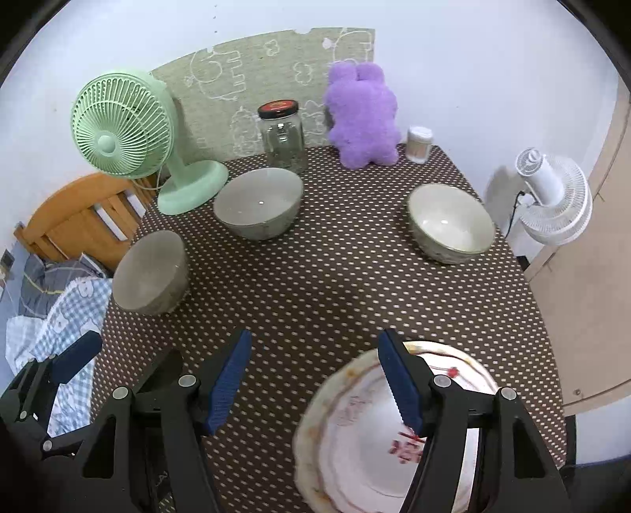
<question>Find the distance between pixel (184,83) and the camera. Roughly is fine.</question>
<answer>Approx. 34 cm.</answer>
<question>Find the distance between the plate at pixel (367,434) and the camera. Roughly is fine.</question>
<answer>Approx. 18 cm.</answer>
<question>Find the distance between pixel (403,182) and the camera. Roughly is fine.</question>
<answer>Approx. 41 cm.</answer>
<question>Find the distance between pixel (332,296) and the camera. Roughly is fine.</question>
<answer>Approx. 29 cm.</answer>
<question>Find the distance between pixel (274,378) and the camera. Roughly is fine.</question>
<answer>Approx. 24 cm.</answer>
